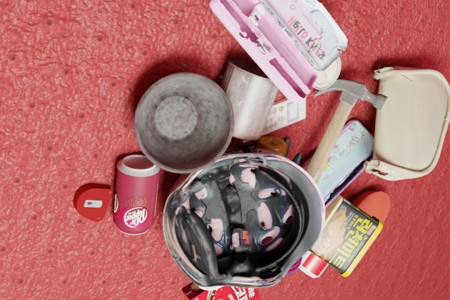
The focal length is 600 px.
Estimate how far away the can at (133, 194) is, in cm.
92.4
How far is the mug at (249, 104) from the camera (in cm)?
95.8
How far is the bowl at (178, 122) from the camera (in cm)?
89.0
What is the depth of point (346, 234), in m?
1.16
